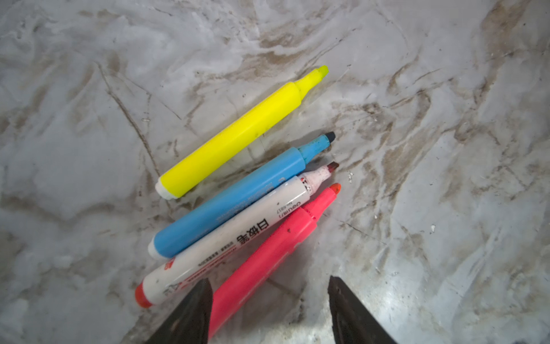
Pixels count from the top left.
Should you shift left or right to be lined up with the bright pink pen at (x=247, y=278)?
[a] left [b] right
a
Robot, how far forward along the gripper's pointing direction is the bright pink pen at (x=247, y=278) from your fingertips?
0.3 in.
